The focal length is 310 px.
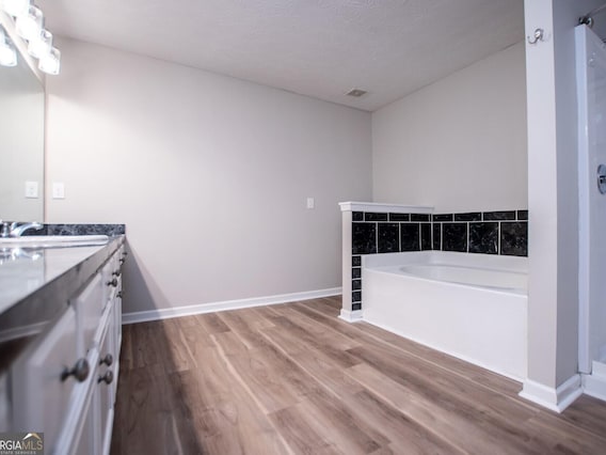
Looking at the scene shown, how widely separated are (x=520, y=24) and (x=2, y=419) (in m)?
3.06

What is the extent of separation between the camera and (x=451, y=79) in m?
2.88

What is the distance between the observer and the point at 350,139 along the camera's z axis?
3.71 m

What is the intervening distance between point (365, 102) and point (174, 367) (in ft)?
10.5

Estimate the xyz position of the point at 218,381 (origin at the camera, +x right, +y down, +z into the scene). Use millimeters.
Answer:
(-433, 793, 1621)

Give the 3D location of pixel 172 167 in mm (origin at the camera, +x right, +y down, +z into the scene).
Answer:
(-1133, -525, 2767)

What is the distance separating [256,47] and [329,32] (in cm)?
61

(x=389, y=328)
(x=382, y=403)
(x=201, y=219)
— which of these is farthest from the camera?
(x=201, y=219)

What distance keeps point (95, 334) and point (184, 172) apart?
87.1 inches

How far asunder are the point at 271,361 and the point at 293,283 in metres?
1.49

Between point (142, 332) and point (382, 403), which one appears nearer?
point (382, 403)

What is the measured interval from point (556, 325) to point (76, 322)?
5.70 ft

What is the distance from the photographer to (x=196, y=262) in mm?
2860

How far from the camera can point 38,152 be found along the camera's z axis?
7.38 ft

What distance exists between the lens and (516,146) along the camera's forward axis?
2383 mm

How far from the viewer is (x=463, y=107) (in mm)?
2779

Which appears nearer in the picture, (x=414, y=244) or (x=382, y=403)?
(x=382, y=403)

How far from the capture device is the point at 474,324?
176cm

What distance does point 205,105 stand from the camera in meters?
2.91

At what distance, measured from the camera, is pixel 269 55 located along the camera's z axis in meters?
2.64

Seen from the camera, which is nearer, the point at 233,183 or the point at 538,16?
the point at 538,16

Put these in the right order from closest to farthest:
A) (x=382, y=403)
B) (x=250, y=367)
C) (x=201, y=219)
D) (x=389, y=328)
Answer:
(x=382, y=403), (x=250, y=367), (x=389, y=328), (x=201, y=219)

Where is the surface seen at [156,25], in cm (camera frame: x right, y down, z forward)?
(-104, -144, 227)
